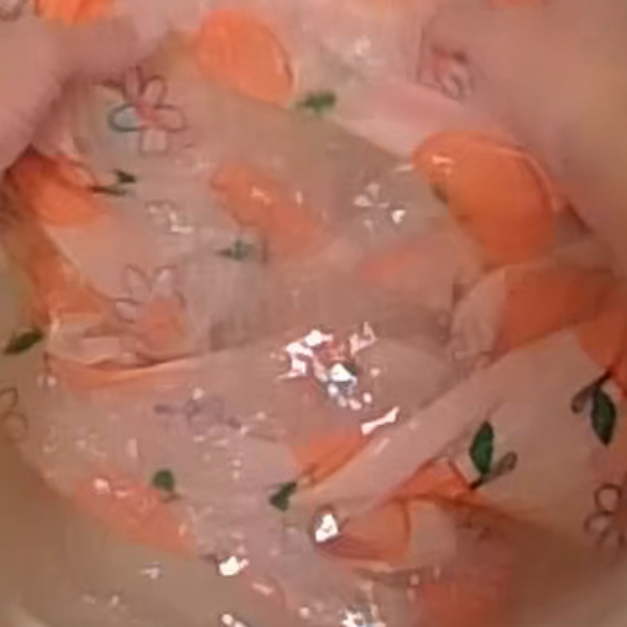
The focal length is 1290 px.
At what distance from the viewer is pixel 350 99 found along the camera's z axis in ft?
1.576

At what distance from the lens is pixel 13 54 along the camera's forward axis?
1.286ft

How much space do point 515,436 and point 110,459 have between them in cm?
15.2

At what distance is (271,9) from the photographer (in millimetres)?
485

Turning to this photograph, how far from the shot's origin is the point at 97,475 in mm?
494

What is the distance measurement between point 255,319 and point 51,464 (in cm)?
9.7

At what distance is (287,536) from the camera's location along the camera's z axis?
1.599ft

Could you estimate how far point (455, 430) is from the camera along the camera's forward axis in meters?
0.471

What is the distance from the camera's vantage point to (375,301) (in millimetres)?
493

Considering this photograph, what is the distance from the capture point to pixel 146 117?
471 millimetres

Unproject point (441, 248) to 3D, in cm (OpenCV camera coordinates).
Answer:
(4.8, -2.5, 48.9)

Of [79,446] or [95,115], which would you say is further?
[79,446]

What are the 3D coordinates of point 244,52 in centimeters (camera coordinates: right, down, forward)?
(-2.6, -9.8, 47.7)

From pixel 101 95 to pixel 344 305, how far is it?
122 millimetres

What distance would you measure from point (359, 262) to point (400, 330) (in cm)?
3.0

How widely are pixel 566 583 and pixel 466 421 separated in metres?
0.071

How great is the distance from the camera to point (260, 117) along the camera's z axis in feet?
1.600

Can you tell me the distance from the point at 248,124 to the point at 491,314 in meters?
0.116

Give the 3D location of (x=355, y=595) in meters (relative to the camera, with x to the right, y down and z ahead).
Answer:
(0.015, 0.104, 0.491)
